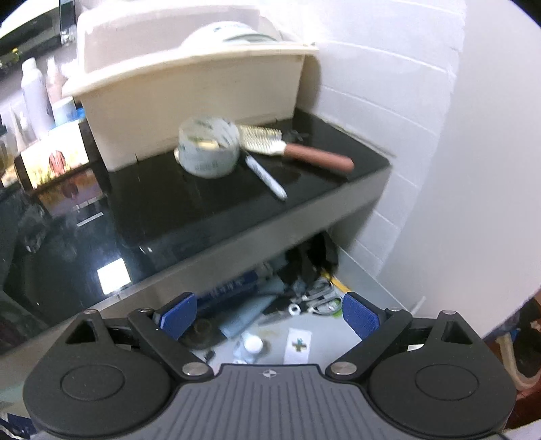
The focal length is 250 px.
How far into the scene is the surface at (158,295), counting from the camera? 217 millimeters
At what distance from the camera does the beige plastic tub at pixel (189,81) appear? 294 millimeters
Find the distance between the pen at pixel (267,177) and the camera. 301 millimeters
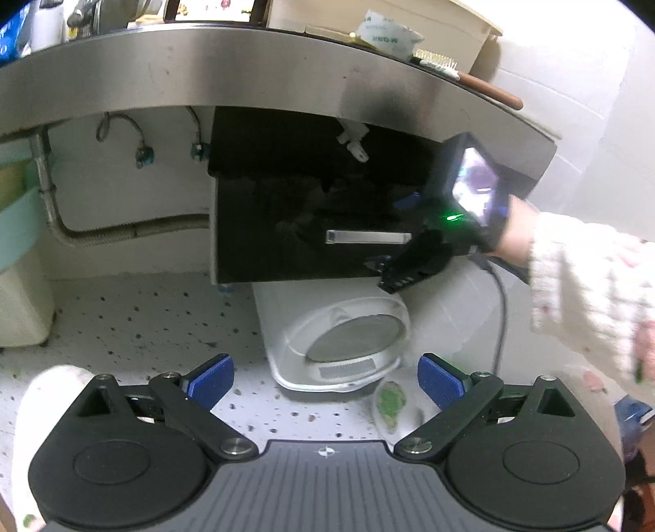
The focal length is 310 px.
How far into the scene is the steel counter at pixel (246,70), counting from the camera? 187 millimeters
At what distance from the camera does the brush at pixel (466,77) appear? 298 millimeters
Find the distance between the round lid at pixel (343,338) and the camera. 659 millimeters
